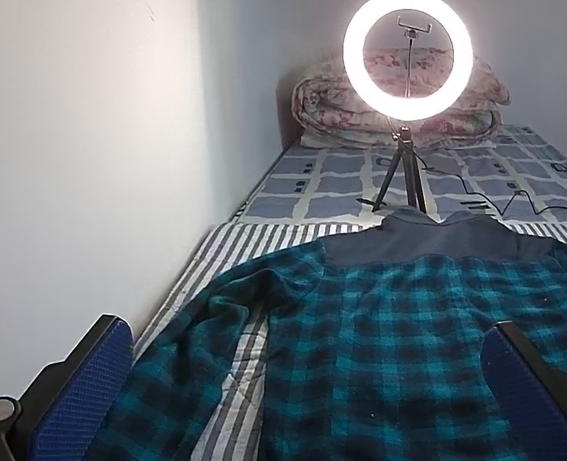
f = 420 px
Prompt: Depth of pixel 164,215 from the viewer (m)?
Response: Along the camera's viewing axis, pixel 164,215 is 0.703 metres out.

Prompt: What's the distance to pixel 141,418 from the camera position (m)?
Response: The depth of pixel 141,418 is 0.429 metres.

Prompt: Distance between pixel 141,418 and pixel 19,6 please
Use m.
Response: The estimated distance from pixel 19,6 to pixel 141,418 is 0.478 metres.

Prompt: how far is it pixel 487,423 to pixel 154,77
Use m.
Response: Straight-line distance, pixel 487,423 to pixel 154,77: 0.688 metres.

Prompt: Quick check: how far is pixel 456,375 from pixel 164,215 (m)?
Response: A string stretched from pixel 456,375 to pixel 164,215 would measure 0.523 metres.

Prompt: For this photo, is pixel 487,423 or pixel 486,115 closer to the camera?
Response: Comparing pixel 487,423 and pixel 486,115, the smaller distance from the camera belongs to pixel 487,423.

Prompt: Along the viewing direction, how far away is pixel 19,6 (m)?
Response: Pixel 19,6 sits 0.334 metres from the camera.

